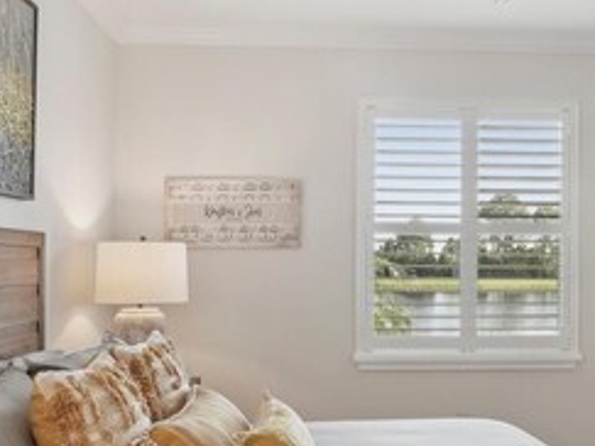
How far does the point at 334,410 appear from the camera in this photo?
384 cm

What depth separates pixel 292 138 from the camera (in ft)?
12.9

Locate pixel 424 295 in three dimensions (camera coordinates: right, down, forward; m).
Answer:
(0.75, 0.42, 3.90)

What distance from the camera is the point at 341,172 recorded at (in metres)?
3.92

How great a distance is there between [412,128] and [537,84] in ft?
2.53

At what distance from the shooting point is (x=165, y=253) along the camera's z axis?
3304 mm

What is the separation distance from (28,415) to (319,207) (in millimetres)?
2439

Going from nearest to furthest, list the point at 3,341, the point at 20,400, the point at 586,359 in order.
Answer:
the point at 20,400 < the point at 3,341 < the point at 586,359

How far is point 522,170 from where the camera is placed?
392 cm

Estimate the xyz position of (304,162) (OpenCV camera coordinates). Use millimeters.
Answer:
(58, -330, 3924)

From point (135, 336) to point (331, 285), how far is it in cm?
114

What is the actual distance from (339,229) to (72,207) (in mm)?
1415

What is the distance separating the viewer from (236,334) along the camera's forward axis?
388 centimetres

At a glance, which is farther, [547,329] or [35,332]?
[547,329]

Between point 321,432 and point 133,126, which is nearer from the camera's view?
point 321,432

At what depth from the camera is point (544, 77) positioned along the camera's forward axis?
3.94 meters

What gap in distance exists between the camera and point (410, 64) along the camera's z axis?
3.95 m

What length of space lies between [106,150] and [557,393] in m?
2.85

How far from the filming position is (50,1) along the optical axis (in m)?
3.01

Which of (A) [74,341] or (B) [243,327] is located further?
(B) [243,327]

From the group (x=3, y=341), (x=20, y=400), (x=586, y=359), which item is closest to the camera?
(x=20, y=400)

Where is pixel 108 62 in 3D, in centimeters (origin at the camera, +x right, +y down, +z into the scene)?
(-99, -85, 385)

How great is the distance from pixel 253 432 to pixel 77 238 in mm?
1832
